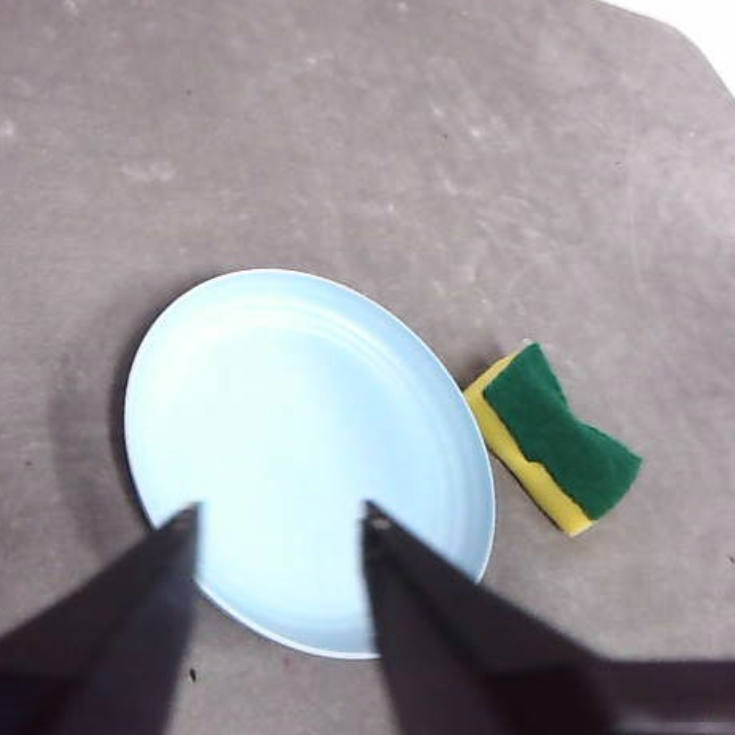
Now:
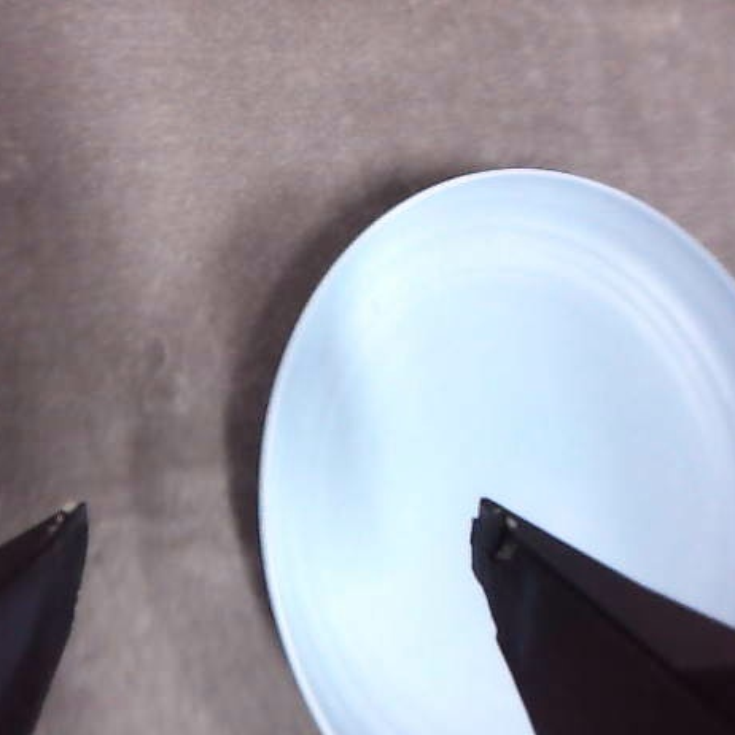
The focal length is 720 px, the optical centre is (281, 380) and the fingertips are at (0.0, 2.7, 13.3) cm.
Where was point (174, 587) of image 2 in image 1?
[75, 483]
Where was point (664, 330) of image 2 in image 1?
[383, 367]
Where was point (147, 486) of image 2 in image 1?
[58, 427]
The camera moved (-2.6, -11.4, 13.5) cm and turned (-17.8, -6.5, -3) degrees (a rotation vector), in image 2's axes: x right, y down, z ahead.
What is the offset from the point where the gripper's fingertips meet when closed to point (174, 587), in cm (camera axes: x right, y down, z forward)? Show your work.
Match in image 1: (75, 483)
Lens distortion: small
Corrected for the turn = (75, 483) rotated by (17.8, 6.5, 3) degrees = (161, 249)
Disparity in y = 249 - 587 = -338 px
Pixels from centre = 249 - 380 = -131 px
Depth = (focal length * move down - pixels from centre * move ahead) / disparity = (720 * (-11.4) - (-131) * 13.5) / (-338) = (-8208 - (-1768.5)) / (-338) = -6439.5 / (-338) = 19.1 cm
Right of the camera = (x - centre x) * depth / focal length = (174 - 281) * 19.1 / 720 = -2.8 cm
Down from the camera = (y - centre y) * depth / focal length = (587 - 380) * 19.1 / 720 = 5.5 cm
Offset = (right, down, depth) - fingertips = (-2.8, 5.5, 19.1) - (0.0, 2.7, 13.3) = (-2.8, 2.8, 5.8) cm
Between the fingers? no
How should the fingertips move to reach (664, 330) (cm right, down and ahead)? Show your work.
Match in image 1: (383, 367)
Lens distortion: small
Corrected for the turn = (383, 367) rotated by (17.8, 6.5, 3) degrees = (484, 139)
Disparity in y = 139 - 330 = -191 px
Pixels from centre = 139 - 380 = -241 px
Depth = (focal length * move down - pixels from centre * move ahead) / disparity = (720 * (-11.4) - (-241) * 13.5) / (-191) = (-8208 - (-3253.5)) / (-191) = -4954.5 / (-191) = 25.9 cm
Right of the camera = (x - centre x) * depth / focal length = (664 - 281) * 25.9 / 720 = 13.8 cm
Down from the camera = (y - centre y) * depth / focal length = (330 - 380) * 25.9 / 720 = -1.8 cm
Offset = (right, down, depth) - fingertips = (13.8, -1.8, 25.9) - (0.0, 2.7, 13.3) = (13.8, -4.5, 12.6) cm
Between the fingers? no
